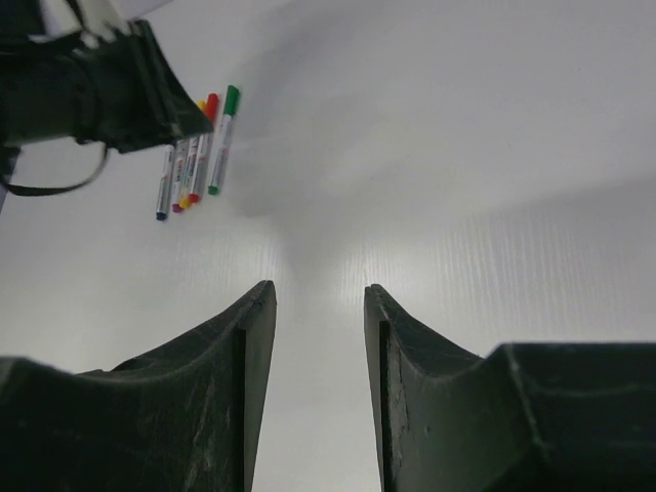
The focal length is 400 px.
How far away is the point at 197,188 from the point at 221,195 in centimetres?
3.8

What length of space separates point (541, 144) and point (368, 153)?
0.15 metres

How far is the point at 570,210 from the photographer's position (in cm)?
28.9

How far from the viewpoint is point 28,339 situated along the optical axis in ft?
1.68

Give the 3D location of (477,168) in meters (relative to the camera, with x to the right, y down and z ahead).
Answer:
(0.116, -0.061, 0.329)

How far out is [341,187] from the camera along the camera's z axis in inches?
14.95

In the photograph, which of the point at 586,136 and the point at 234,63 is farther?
the point at 234,63

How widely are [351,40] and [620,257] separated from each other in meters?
0.33

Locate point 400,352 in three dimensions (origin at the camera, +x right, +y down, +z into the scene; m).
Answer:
(0.014, 0.024, 0.087)

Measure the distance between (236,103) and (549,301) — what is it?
0.40 m

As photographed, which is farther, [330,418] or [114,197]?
[114,197]

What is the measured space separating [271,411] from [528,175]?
0.28 meters

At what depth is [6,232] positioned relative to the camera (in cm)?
62.2

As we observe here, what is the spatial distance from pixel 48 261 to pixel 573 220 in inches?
24.55

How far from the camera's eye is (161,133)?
1.106 ft

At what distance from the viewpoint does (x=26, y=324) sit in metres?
0.53

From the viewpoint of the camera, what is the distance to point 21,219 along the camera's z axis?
0.61 metres

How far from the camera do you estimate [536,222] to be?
296 millimetres

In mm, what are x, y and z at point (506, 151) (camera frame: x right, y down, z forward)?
(138, -74, 323)

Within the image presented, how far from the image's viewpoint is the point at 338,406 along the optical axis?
1.037 feet

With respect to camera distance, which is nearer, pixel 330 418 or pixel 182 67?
pixel 330 418

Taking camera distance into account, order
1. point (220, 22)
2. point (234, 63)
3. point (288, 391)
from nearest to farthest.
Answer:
1. point (288, 391)
2. point (234, 63)
3. point (220, 22)

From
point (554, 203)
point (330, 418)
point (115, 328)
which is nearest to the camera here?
point (554, 203)
